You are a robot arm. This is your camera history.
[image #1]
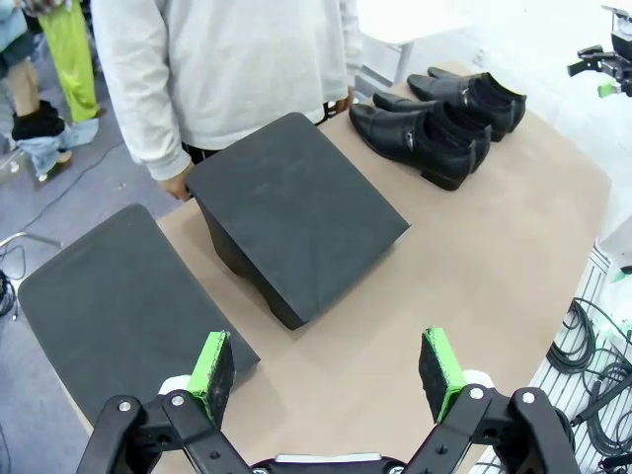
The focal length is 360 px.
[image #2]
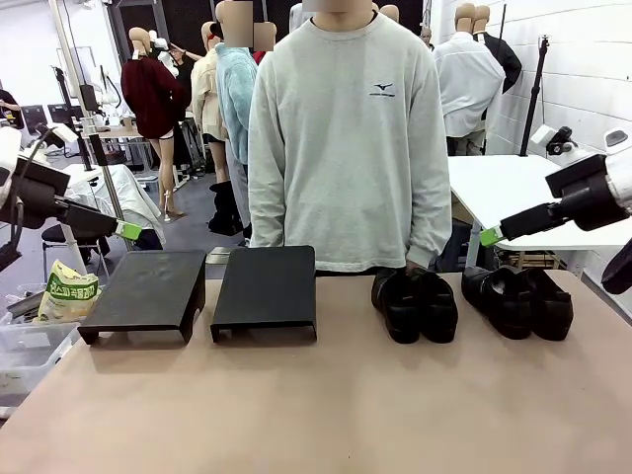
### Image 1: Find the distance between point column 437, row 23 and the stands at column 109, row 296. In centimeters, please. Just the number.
115.8

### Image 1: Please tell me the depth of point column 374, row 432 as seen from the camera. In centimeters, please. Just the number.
40.6

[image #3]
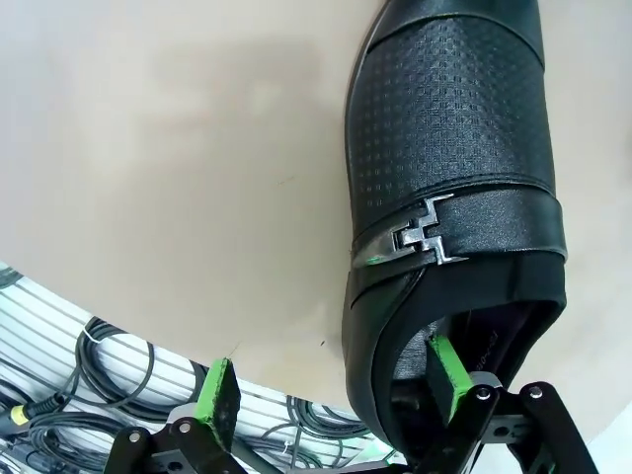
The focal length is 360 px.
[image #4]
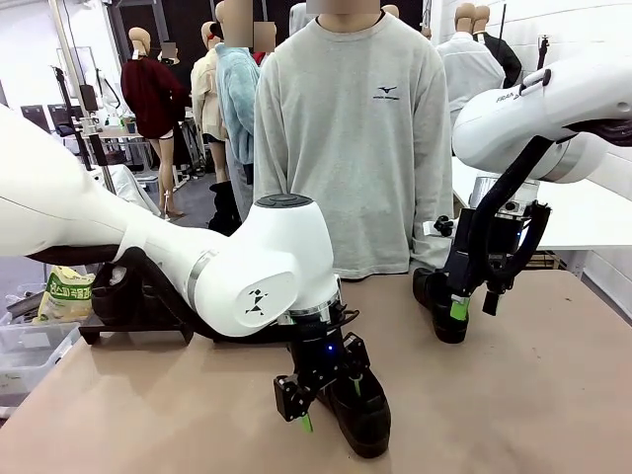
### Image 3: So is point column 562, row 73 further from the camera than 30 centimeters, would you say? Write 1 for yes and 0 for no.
0

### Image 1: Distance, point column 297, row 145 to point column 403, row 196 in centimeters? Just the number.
21.9

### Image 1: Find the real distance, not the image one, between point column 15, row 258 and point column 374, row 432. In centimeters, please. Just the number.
195.1

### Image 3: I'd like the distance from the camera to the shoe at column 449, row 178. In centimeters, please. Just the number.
11.9

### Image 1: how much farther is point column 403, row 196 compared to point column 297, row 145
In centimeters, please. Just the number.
10.6

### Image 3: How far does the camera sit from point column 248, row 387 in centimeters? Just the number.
42.5

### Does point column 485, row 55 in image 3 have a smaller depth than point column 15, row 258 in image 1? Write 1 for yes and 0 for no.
1

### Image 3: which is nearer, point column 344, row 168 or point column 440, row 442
point column 440, row 442

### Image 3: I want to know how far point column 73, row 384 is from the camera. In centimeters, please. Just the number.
38.7

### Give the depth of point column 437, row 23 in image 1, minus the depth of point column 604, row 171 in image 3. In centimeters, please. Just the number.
77.9

